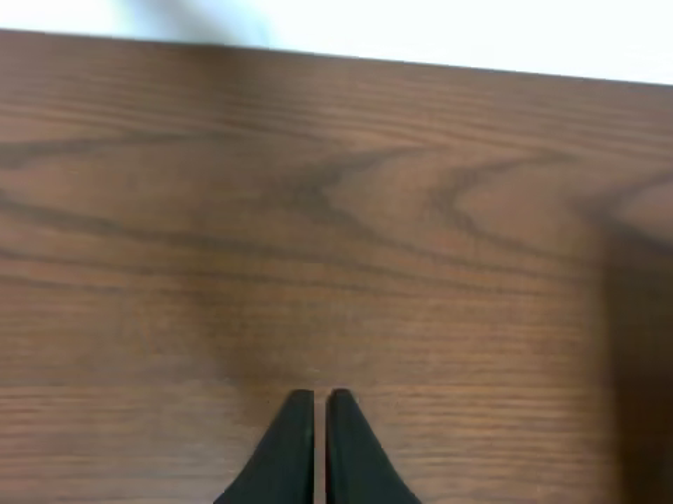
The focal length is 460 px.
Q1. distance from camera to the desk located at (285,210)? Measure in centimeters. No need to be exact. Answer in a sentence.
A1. From the viewpoint of this photo, the desk located at (285,210) is 27 centimeters away.

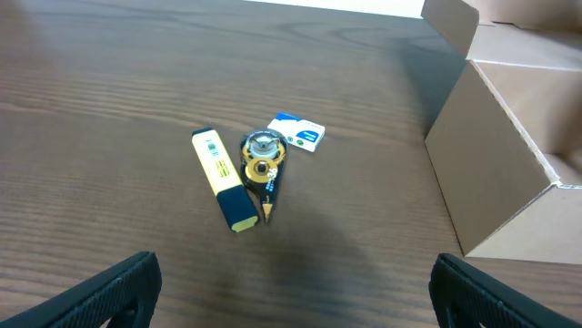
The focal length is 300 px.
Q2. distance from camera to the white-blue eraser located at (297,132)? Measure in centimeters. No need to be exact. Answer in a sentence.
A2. From the viewpoint of this photo, the white-blue eraser located at (297,132) is 30 centimeters away.

